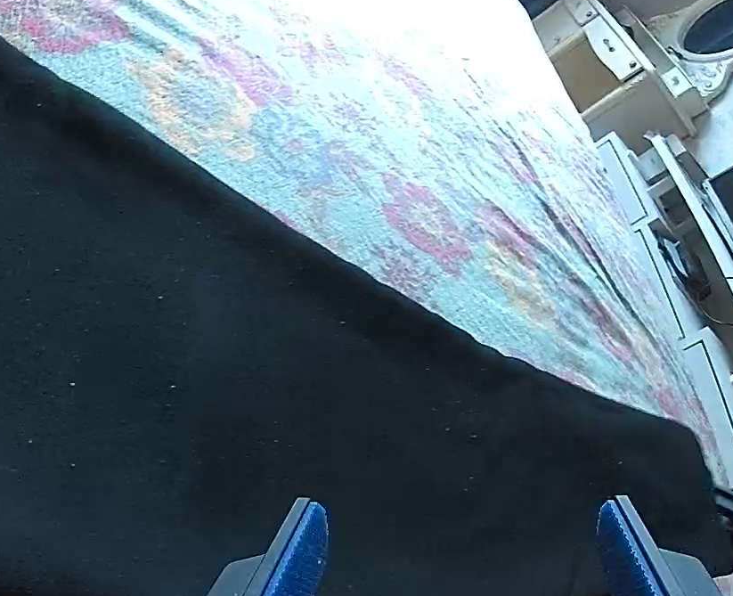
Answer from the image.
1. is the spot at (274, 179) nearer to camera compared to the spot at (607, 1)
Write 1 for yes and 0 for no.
1
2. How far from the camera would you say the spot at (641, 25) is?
around 2495 mm
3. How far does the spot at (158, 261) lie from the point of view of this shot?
around 170 mm
